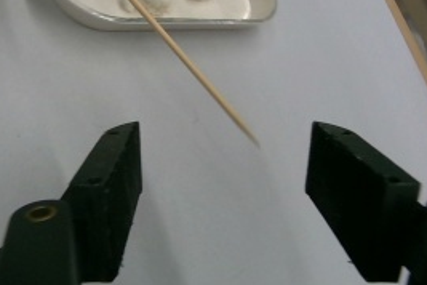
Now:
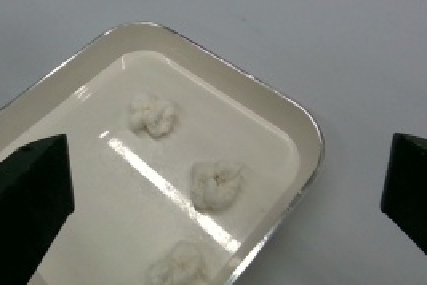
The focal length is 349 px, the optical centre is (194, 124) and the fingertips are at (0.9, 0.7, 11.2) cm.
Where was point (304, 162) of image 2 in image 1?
[255, 12]
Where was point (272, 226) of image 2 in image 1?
[230, 21]
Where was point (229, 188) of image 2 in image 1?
out of view
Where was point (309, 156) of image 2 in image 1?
[261, 10]
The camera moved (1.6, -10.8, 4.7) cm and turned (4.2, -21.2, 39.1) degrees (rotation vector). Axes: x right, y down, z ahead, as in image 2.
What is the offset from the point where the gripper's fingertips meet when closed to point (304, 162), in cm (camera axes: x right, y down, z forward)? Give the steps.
Same point in image 1: (255, 12)
Lens distortion: small
Corrected for the turn = (255, 12) rotated by (-4.2, 21.2, -39.1) degrees = (301, -30)
Shift in y = -30 - 162 = -192 px
Pixels from centre = -30 - 124 = -154 px
Depth = (focal length * move down - pixels from centre * move ahead) / shift = (349 * (-10.8) - (-154) * 4.7) / (-192) = (-3769.2 - (-723.8)) / (-192) = -3045.4 / (-192) = 15.9 cm
Right of the camera = (x - centre x) * depth / focal length = (304 - 194) * 15.9 / 349 = 5.0 cm
Down from the camera = (y - centre y) * depth / focal length = (162 - 124) * 15.9 / 349 = 1.7 cm
From the fingertips = (right, down, depth) - fingertips = (5.0, 1.7, 15.9) - (0.9, 0.7, 11.2) = (4.1, 1.0, 4.7) cm
Between the fingers? no
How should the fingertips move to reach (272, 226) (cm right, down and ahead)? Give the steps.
Same point in image 1: (230, 21)
Lens distortion: small
Corrected for the turn = (230, 21) rotated by (-4.2, 21.2, -39.1) degrees = (287, -3)
Shift in y = -3 - 226 = -229 px
Pixels from centre = -3 - 124 = -127 px
Depth = (focal length * move down - pixels from centre * move ahead) / shift = (349 * (-10.8) - (-127) * 4.7) / (-229) = (-3769.2 - (-596.9)) / (-229) = -3172.3 / (-229) = 13.9 cm
Right of the camera = (x - centre x) * depth / focal length = (272 - 194) * 13.9 / 349 = 3.1 cm
Down from the camera = (y - centre y) * depth / focal length = (226 - 124) * 13.9 / 349 = 4.1 cm
From the fingertips = (right, down, depth) - fingertips = (3.1, 4.1, 13.9) - (0.9, 0.7, 11.2) = (2.2, 3.4, 2.7) cm
Between the fingers? no
